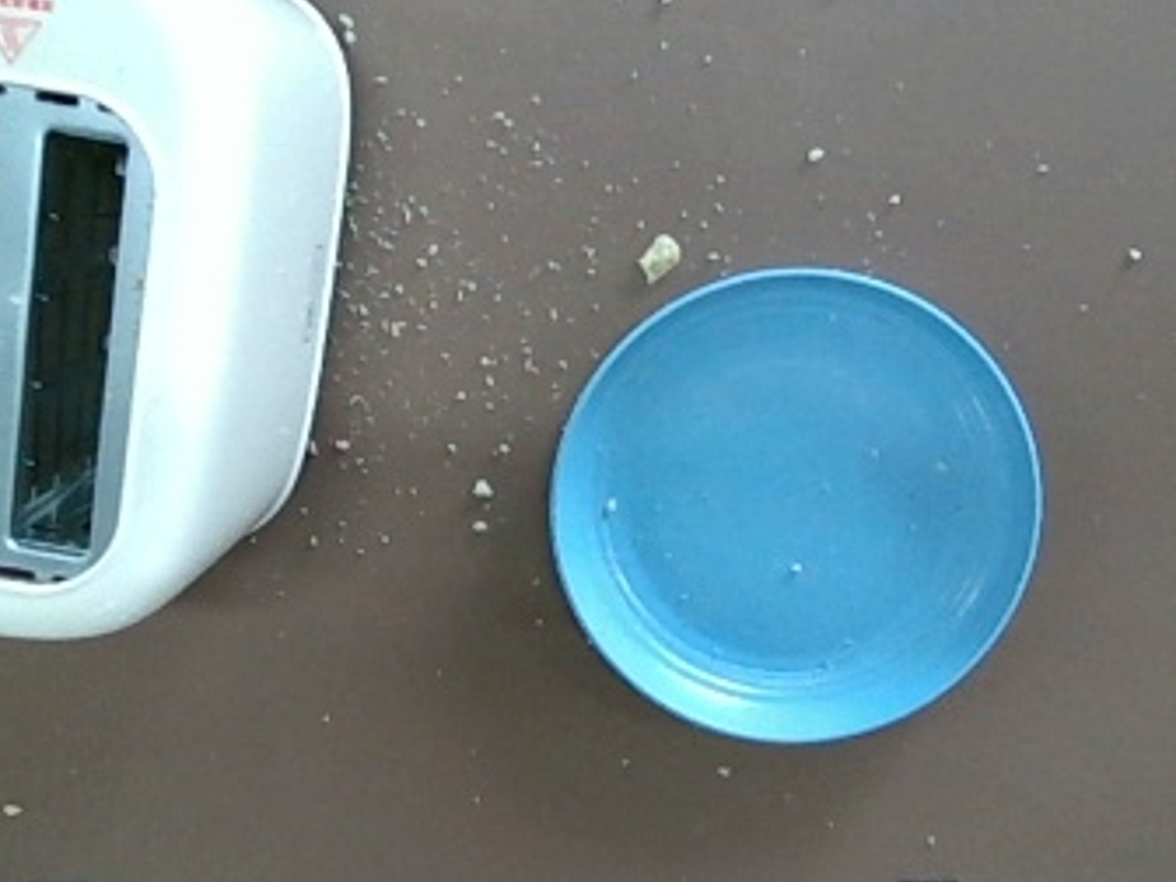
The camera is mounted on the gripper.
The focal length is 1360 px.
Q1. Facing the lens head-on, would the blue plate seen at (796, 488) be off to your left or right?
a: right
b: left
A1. b

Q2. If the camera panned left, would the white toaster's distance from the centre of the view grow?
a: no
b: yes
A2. a

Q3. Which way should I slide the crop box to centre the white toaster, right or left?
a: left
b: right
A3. a

